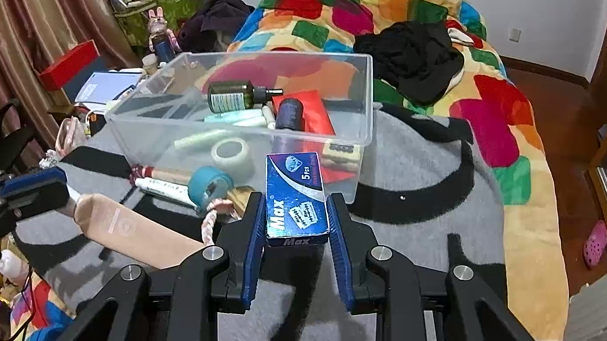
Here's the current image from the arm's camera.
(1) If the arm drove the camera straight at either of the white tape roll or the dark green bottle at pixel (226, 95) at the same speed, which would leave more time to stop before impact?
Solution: the dark green bottle
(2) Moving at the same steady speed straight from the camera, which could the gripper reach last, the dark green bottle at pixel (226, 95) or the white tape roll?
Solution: the dark green bottle
